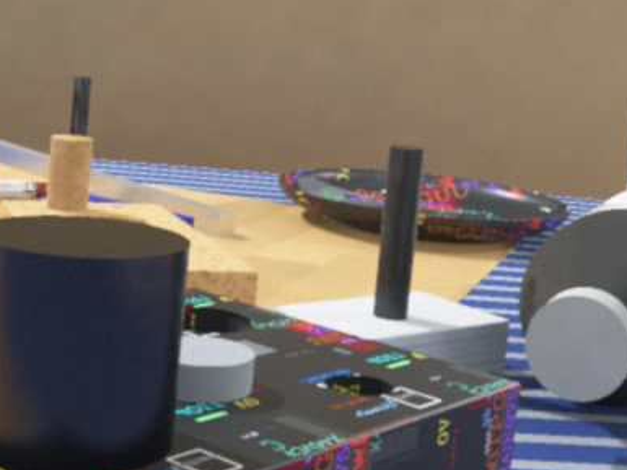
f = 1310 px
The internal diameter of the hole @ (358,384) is 0.014 m.
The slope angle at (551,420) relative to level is 0°.
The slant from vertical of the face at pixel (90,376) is 0°.
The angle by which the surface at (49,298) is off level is 90°.
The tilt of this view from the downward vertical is 80°.
